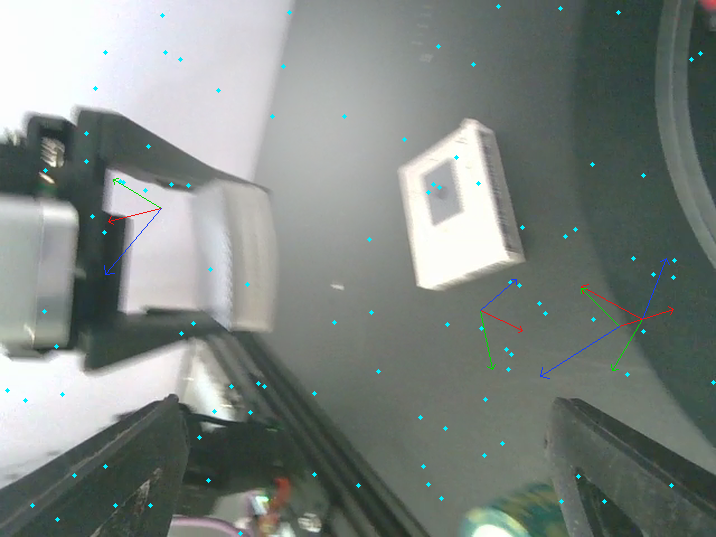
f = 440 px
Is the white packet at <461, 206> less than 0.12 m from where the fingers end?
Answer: No.
